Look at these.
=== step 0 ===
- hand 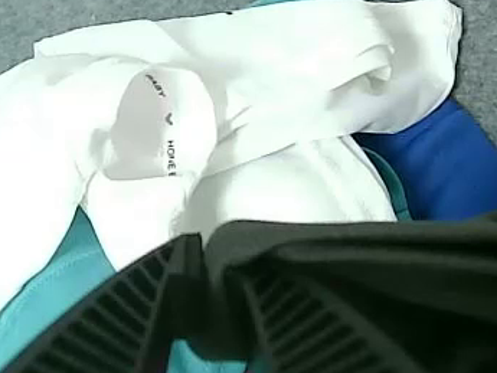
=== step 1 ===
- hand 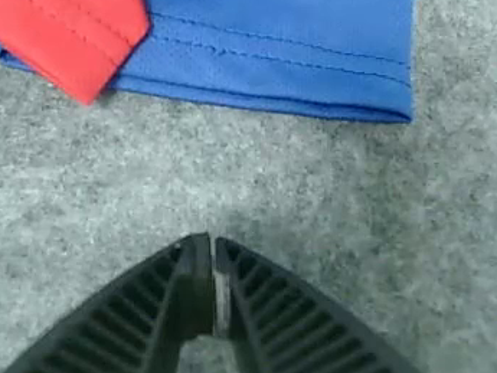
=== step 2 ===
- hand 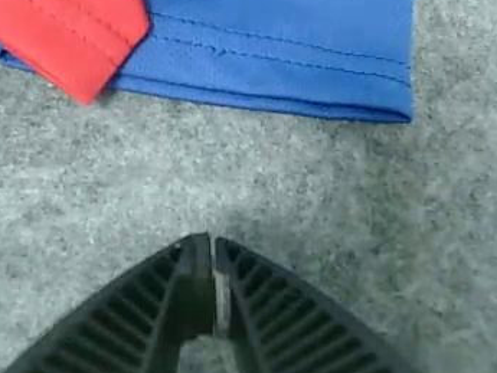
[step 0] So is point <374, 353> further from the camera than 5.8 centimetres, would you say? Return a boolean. True
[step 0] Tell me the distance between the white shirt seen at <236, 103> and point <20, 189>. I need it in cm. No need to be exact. About 10 centimetres
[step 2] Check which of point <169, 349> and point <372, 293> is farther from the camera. Point <372, 293>
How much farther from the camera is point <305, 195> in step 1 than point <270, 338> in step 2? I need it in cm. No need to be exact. 7 centimetres
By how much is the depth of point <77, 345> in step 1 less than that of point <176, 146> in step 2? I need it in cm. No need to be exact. 6 centimetres
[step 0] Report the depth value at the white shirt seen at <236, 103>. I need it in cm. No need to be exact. About 28 centimetres
